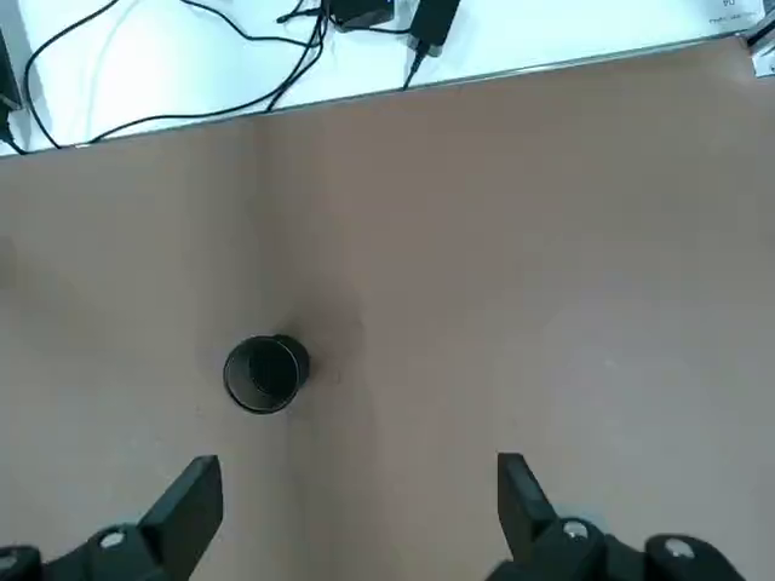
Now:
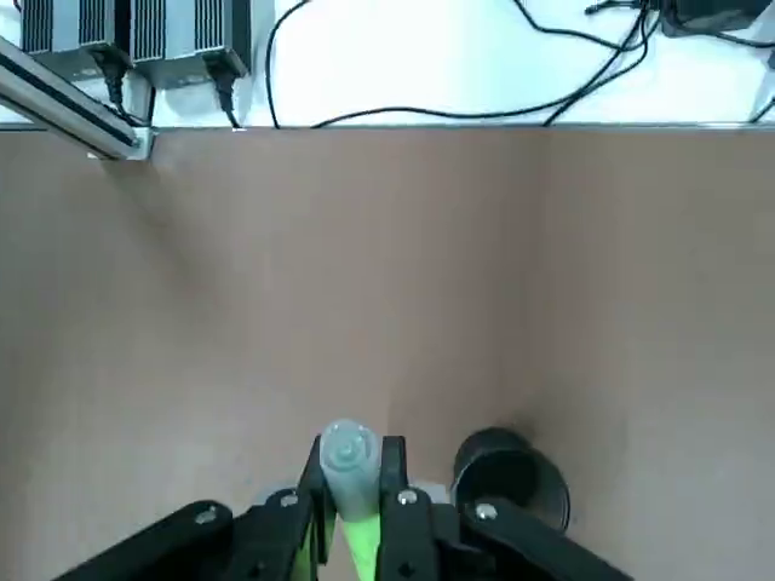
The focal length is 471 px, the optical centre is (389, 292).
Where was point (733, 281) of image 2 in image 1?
[408, 200]
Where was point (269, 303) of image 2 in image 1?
[86, 287]
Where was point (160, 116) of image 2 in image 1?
out of view
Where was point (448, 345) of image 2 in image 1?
[227, 287]
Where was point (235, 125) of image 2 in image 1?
[21, 151]
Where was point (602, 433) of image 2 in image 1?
[343, 322]
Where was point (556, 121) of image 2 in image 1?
[273, 108]
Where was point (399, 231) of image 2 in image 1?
[174, 212]
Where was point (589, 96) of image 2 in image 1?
[293, 84]
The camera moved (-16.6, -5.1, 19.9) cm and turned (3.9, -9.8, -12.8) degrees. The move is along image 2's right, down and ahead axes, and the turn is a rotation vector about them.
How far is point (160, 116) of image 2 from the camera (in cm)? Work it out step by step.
Same point in image 1: out of view, so can't triangulate
Depth ≈ 55.8 cm
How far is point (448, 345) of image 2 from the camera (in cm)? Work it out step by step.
Same point in image 1: (227, 287)
Lens distortion: small
Corrected for the turn = (227, 287) rotated by (-3.9, 9.8, 12.8) degrees = (314, 293)
Shift in x = 314 - 448 = -134 px
Pixels from centre = 314 - 389 = -75 px
Depth = (focal length * move right - pixels from centre * move ahead) / shift = (471 * (-16.6) - (-75) * 19.9) / (-134) = (-7818.6 - (-1492.5)) / (-134) = -6326.1 / (-134) = 47.2 cm
